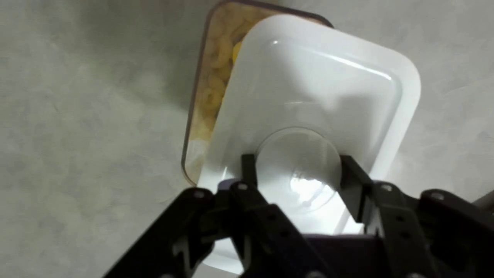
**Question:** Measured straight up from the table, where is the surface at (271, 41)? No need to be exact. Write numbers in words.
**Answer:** nine inches

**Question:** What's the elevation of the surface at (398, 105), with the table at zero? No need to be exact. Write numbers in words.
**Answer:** eight inches

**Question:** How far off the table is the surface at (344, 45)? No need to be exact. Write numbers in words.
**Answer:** eight inches

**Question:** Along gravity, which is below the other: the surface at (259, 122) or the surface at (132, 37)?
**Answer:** the surface at (132, 37)

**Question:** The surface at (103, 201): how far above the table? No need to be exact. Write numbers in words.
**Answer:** zero inches

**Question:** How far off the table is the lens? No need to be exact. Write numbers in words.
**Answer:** fifteen inches

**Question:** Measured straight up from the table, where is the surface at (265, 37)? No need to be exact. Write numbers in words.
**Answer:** nine inches

